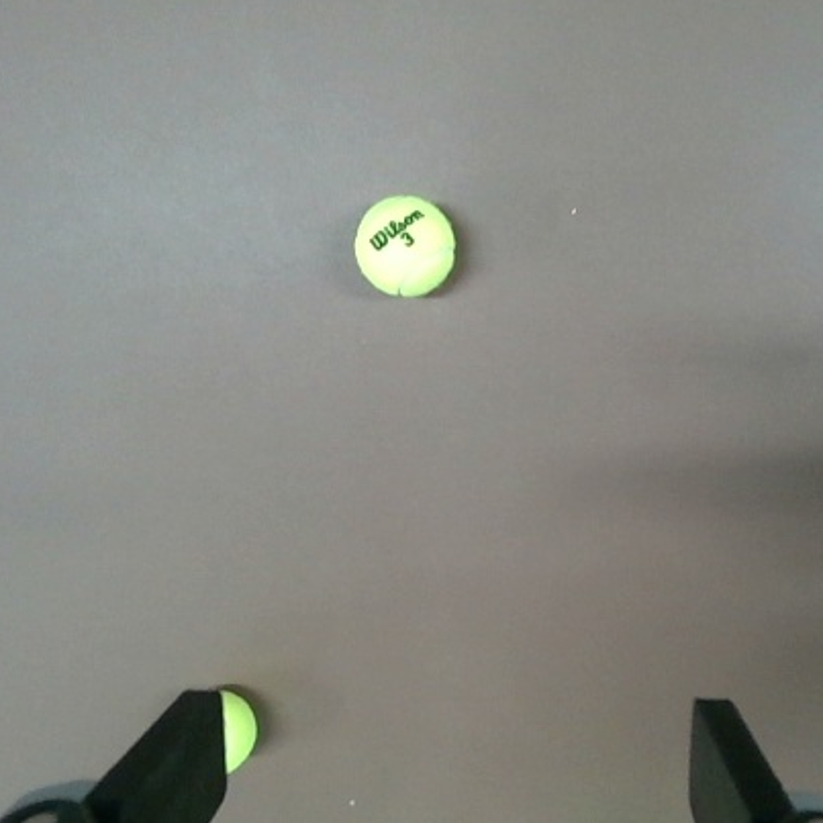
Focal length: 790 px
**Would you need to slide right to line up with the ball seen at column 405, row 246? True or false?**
false

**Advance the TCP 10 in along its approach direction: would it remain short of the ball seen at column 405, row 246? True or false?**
true

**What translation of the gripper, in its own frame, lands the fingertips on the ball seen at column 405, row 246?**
2.3 in to the left, then 6.3 in up, then 14.8 in forward

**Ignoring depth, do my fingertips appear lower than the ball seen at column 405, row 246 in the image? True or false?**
true

